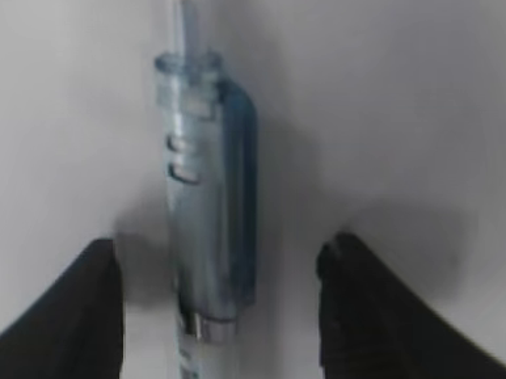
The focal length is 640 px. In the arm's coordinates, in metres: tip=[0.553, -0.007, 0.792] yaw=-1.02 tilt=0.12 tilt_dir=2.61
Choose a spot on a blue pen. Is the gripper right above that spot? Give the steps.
Blue pen: pixel (203, 264)
Going straight down, the gripper lands at: (219, 255)
Error right in the image ~ -0.002 m
Error up in the image ~ 0.006 m
Image right, in the arm's axes = (cos(yaw), sin(yaw)) = (cos(-1.02), sin(-1.02)) = (0.523, -0.852)
Image up, in the arm's axes = (-sin(yaw), cos(yaw)) = (0.852, 0.523)
Move = error right * image right + error up * image up = -0.002 * (0.523, -0.852) + 0.006 * (0.852, 0.523) = (0.004, 0.005) m
Target = tip + move = (0.553, -0.007) + (0.004, 0.005) = (0.557, -0.002) m
Distance to move = sqrt(0.004**2 + 0.005**2) = 0.006 m
Lined up (within 0.02 m)? 0.006 < 0.02, so yes
